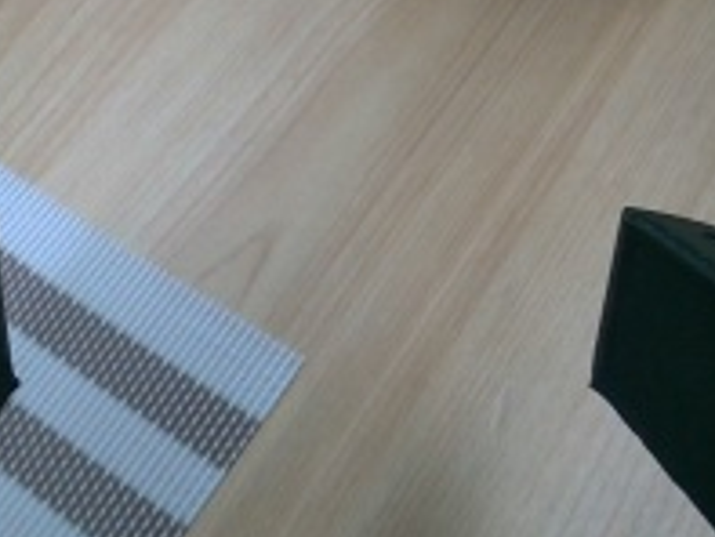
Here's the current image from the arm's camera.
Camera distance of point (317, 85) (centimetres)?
around 17.6 cm

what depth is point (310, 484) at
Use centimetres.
around 13.9 cm

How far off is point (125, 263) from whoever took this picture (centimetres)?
around 15.5 cm

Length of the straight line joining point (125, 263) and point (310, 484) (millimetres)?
around 57 mm

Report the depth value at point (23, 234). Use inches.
around 6.1 in

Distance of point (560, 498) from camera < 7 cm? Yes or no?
no

